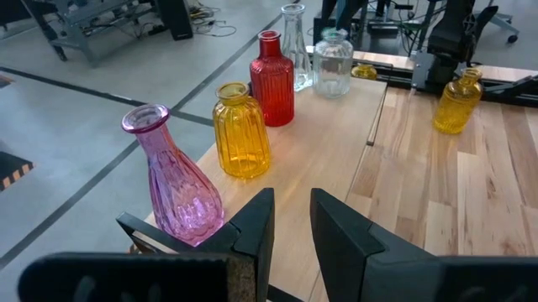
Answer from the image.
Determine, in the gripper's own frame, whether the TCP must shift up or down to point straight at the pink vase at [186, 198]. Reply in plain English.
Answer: In the end effector's frame, the vertical direction toward the pink vase at [186, 198] is down.
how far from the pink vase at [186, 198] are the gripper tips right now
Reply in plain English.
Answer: The pink vase at [186, 198] is located 15.9 centimeters from the end effector's fingertips.
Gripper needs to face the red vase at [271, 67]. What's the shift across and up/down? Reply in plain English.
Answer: The planar move that aligns the end effector with the red vase at [271, 67] is 1.0 centimeters to the left and 4.0 centimeters up.
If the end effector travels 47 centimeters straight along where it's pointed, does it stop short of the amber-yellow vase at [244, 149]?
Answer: no
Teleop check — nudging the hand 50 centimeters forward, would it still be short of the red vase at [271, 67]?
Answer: no
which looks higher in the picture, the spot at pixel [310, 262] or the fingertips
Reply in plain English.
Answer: In the picture, the fingertips appear higher than the spot at pixel [310, 262].
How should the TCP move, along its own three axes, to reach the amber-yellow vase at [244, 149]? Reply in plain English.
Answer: Measured from the fingertips in the gripper's own frame, the amber-yellow vase at [244, 149] lies 4.1 centimeters to the left, 4.6 centimeters down and 19.7 centimeters forward.
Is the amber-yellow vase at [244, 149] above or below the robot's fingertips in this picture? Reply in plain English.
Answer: In the picture, the amber-yellow vase at [244, 149] is above the robot's fingertips.
